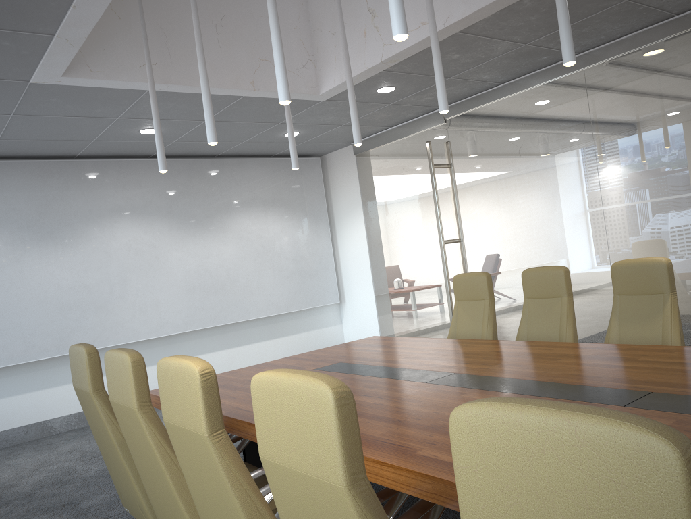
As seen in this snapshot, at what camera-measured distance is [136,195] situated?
8212 millimetres

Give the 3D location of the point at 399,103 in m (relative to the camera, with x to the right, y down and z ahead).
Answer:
(0.67, -1.93, 7.41)

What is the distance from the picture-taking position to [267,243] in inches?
369

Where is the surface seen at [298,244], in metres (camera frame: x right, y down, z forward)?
(-0.76, -0.25, 9.72)

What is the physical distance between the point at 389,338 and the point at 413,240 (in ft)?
10.7

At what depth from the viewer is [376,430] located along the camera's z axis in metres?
2.73

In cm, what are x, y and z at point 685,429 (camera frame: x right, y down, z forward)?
(126, 63, 222)

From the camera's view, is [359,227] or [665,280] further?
[359,227]

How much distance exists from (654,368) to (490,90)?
4896 millimetres

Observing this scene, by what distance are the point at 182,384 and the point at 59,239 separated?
621 centimetres

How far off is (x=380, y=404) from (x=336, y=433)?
1.81 m

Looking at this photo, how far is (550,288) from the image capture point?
16.1 ft

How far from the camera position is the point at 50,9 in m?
3.77

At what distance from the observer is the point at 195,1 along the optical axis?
4.25 metres

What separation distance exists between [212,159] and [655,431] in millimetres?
8626

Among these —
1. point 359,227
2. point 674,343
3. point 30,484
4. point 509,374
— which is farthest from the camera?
point 359,227

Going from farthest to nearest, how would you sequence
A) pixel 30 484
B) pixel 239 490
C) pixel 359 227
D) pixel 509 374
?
pixel 359 227 > pixel 30 484 > pixel 509 374 > pixel 239 490

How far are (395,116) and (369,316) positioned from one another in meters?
3.32

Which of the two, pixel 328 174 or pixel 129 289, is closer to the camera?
pixel 129 289

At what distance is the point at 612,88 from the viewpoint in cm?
613

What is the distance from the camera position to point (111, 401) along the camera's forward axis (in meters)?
3.02

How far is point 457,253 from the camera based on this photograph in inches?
316

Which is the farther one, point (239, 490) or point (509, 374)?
point (509, 374)
